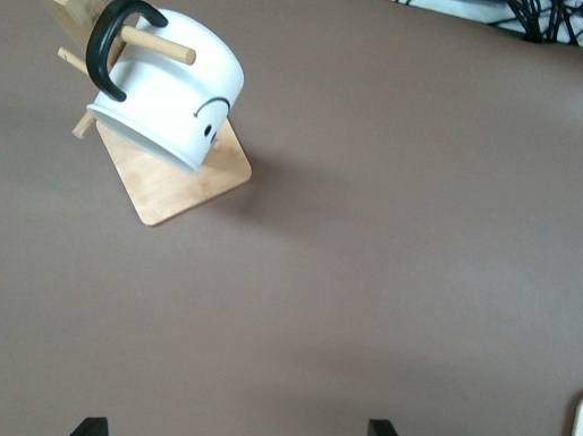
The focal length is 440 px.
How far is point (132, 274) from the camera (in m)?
0.58
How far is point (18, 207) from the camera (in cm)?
58.5
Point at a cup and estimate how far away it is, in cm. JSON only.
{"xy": [169, 107], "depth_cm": 29.9}
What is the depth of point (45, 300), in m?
0.58
